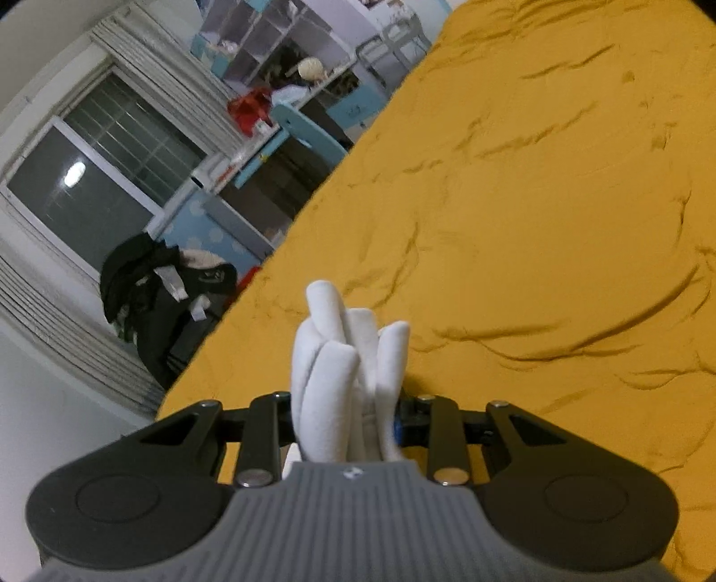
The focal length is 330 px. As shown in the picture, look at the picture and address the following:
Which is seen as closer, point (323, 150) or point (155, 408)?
point (323, 150)

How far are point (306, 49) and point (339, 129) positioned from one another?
0.704 metres

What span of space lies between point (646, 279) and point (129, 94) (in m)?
3.500

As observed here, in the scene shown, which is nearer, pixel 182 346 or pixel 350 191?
pixel 350 191

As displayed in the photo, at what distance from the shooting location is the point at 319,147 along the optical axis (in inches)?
47.82

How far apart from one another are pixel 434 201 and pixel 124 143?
296.2 cm

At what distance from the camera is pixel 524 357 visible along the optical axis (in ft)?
0.874

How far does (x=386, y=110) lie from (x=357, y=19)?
4.204ft

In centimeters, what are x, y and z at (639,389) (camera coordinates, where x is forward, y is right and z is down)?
(17.7, 20.7, 6.3)

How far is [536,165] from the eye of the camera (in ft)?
1.285

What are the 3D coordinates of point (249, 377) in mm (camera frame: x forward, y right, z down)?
(496, -168, 114)

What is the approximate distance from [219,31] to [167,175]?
1313mm

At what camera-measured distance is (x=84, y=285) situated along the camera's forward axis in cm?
184.8

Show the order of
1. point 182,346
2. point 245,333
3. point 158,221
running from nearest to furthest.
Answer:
point 245,333, point 182,346, point 158,221

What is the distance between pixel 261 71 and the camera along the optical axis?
2252mm

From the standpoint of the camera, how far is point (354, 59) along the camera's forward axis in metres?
1.436

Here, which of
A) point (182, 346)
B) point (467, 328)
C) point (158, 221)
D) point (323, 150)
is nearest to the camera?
point (467, 328)

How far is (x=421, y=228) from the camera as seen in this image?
1.584 ft

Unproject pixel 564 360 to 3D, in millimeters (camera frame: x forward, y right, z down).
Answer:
(239, 171, 47)

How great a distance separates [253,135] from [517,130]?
230.9 centimetres

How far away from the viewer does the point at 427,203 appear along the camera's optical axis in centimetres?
51.1

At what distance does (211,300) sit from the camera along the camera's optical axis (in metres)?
1.977

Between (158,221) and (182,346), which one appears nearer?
(182,346)
